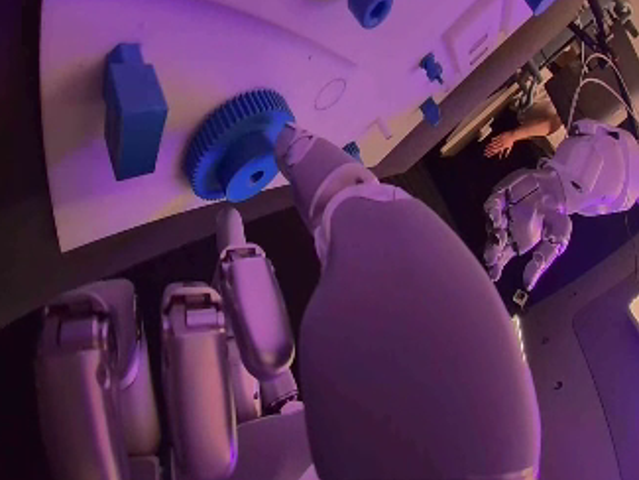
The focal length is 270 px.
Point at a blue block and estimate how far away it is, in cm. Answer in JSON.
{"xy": [134, 107], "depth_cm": 5.5}
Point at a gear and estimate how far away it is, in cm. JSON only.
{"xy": [242, 144], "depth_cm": 11.8}
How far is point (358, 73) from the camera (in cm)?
15.3
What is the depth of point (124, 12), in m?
0.05
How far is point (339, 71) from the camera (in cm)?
14.0
